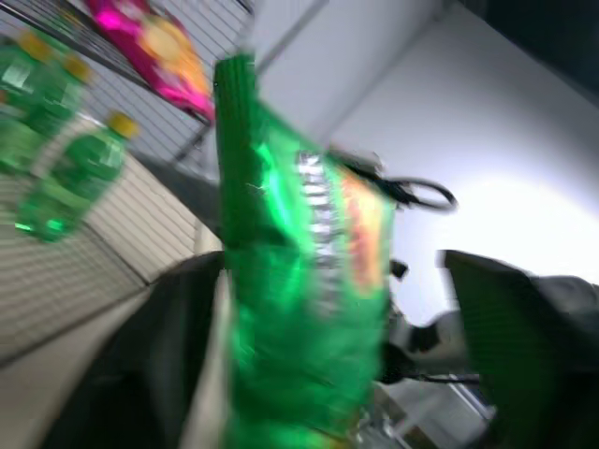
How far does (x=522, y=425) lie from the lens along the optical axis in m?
0.070

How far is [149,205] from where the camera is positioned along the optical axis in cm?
65.0

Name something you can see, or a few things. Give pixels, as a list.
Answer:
- bag (299, 310)

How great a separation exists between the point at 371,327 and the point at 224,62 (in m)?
0.087

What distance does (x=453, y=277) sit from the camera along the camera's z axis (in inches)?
3.87

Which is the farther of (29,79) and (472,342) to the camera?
(29,79)

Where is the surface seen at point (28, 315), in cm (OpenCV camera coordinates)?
(-22.5, 7.4, 29.8)

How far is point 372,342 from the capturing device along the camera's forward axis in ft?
0.388

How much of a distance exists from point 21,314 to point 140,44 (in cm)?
24.5

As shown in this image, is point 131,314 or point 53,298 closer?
point 131,314

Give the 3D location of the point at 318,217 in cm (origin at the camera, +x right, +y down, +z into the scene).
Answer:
(0.5, -0.2, 10.0)

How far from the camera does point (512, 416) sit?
73 millimetres

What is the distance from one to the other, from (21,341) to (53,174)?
161mm

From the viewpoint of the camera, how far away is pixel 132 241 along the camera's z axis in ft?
1.673

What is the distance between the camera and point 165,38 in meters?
0.342

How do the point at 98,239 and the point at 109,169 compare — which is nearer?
the point at 109,169

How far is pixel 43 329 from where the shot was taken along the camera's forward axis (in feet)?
0.977
